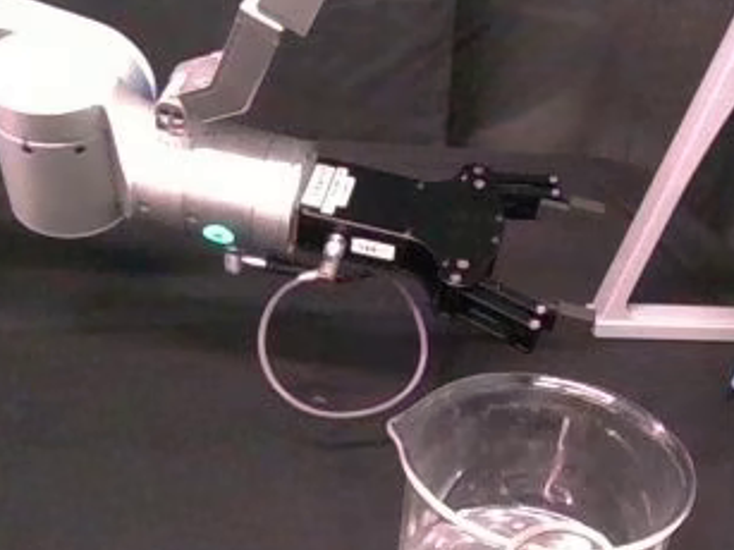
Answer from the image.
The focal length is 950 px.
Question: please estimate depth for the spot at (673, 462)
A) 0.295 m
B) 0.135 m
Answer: A) 0.295 m

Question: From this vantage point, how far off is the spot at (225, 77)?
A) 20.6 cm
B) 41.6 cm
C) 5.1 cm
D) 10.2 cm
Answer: B) 41.6 cm

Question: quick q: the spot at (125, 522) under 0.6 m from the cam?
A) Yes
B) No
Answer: A) Yes

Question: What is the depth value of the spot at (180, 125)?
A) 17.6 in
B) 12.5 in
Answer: A) 17.6 in

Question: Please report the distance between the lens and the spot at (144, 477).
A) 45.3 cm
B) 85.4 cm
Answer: A) 45.3 cm

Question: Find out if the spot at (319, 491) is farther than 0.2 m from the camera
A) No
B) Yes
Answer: B) Yes

